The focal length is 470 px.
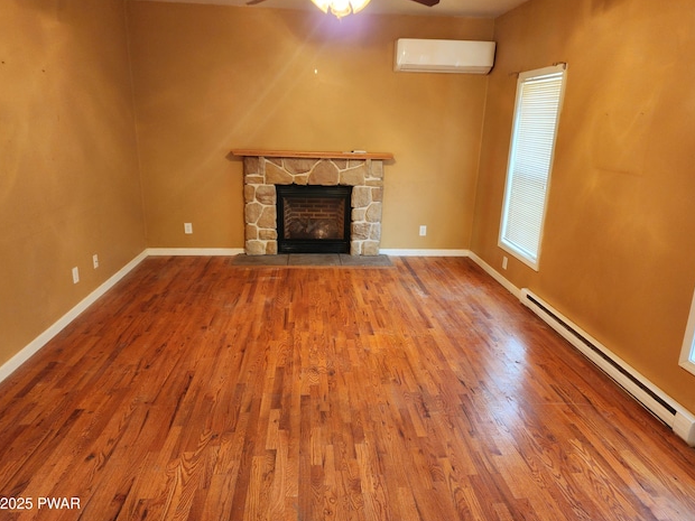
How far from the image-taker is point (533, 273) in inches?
158

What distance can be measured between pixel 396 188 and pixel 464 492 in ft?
12.3

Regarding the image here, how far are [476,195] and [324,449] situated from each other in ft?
12.7

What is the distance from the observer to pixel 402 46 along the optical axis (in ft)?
15.4

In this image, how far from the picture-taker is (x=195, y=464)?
2.09 meters

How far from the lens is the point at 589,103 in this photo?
3.19 meters

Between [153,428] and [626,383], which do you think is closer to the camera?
[153,428]

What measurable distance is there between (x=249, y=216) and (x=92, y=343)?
2.32m

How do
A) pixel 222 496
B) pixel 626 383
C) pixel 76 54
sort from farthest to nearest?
pixel 76 54
pixel 626 383
pixel 222 496

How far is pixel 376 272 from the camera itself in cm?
485

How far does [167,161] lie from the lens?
4976 millimetres

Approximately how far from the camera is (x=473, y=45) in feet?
15.6

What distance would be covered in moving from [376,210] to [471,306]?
67.7 inches

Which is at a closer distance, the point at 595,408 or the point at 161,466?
the point at 161,466

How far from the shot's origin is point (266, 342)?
128 inches

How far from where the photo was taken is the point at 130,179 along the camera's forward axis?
4.71 m

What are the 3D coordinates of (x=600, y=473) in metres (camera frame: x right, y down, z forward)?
(1.14, 0.96, 2.10)

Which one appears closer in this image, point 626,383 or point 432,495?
point 432,495

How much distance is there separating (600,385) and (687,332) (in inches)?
25.4

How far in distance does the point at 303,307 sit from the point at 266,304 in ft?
1.05

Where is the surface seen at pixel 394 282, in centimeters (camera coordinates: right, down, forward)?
(46, 22, 457)

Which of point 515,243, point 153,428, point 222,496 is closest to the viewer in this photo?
point 222,496

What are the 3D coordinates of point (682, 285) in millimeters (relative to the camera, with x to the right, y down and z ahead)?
(1718, 126, 2401)
